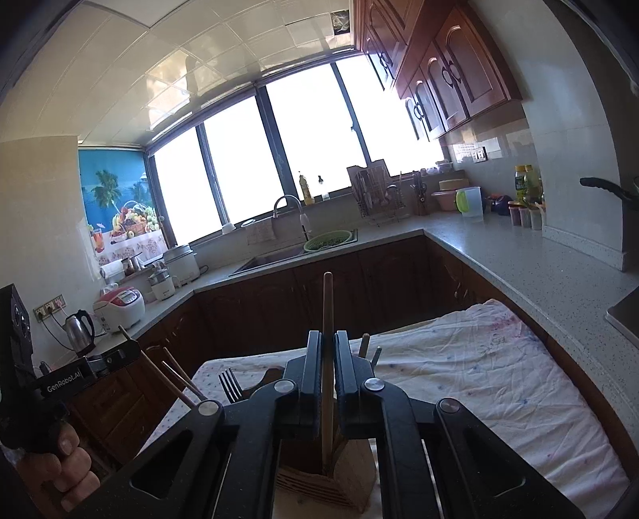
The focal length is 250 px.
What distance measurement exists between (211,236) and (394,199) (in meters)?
1.587

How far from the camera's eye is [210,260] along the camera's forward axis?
1.999m

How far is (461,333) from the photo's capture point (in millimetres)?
425

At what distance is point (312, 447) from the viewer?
0.196m

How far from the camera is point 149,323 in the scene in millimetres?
1029

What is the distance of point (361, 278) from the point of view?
50.63 inches

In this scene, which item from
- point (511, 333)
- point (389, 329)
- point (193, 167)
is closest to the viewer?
point (511, 333)

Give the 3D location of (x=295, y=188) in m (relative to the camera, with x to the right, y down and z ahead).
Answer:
(-0.232, -0.688, 1.889)

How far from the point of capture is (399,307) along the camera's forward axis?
51.45 inches

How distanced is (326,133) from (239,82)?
943mm

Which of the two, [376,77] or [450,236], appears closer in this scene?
[450,236]

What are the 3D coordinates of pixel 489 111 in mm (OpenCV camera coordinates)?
(592, -588, 589)

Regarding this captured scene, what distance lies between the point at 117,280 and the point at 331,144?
6.364ft

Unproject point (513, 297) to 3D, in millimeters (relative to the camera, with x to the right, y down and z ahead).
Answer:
(402, 50, 409)

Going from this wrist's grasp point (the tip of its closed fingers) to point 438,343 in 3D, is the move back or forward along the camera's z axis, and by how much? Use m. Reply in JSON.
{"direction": "forward", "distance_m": 0.299}

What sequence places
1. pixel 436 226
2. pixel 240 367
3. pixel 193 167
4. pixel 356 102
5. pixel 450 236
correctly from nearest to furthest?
pixel 240 367 < pixel 450 236 < pixel 436 226 < pixel 356 102 < pixel 193 167

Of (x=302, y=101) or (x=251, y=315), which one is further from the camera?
(x=302, y=101)

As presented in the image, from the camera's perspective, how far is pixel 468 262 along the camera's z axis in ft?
2.140

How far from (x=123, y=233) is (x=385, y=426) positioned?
229.8 centimetres

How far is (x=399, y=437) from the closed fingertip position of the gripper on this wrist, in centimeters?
7.9

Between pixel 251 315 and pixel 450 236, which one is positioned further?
pixel 251 315

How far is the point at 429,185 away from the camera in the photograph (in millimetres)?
1507

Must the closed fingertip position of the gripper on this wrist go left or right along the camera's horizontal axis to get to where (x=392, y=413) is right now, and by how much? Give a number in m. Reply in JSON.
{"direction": "right", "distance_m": 0.019}

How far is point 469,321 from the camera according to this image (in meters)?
0.449

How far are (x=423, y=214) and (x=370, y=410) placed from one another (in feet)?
5.288

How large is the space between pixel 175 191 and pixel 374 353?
2409mm

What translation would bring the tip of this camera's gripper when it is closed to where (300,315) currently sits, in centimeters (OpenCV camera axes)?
(-14.2, 20.3, 127.2)
